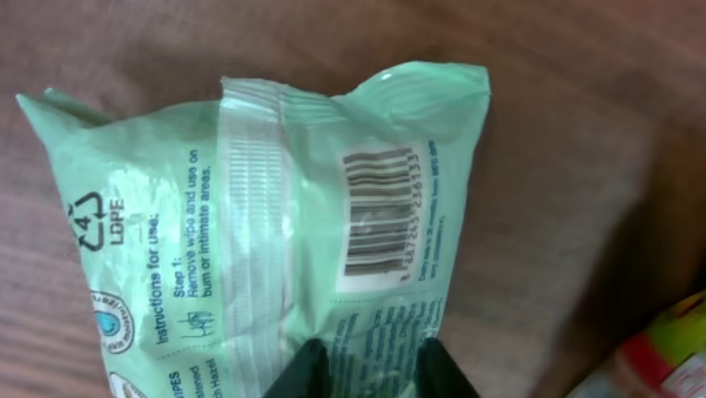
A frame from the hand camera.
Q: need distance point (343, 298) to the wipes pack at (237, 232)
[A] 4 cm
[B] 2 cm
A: B
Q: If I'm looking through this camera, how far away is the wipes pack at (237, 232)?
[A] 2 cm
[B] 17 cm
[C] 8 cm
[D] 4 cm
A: C
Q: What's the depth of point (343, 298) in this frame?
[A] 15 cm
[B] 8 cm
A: B
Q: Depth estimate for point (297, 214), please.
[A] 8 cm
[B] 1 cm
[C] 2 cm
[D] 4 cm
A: A
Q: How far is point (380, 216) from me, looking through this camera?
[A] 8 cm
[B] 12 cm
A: A
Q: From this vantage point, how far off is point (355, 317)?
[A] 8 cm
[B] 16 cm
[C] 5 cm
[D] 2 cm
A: A
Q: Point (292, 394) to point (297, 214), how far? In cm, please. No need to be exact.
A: 3 cm
